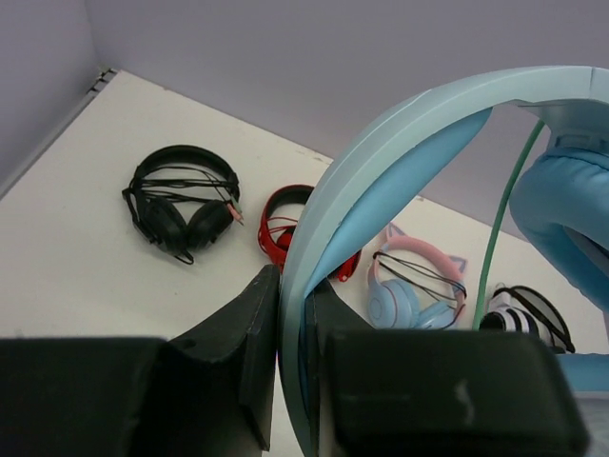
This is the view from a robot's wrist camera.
Report the depth value at the spot at 153,125. [mm] Number only.
667
Does the spot at 437,203 fall at a range of less than 2000 mm from the camera?
Yes
How far is the spot at 395,395 from me, looking through this camera, in mm? Number only.
30
How much is the distance from the spot at 153,125 to the spot at 284,126, in mm? Number only.
241
What distance is the spot at 120,286 from the camera at, in mm? Number only.
522
Out of the spot at 110,247 and the spot at 284,126, which one is the farther away?
spot at 284,126
In this picture, how far from the camera is the spot at 137,273, in mm? Number only.
537
how far is the spot at 437,203 from the spot at 110,247 in real life
[mm] Number only.
619
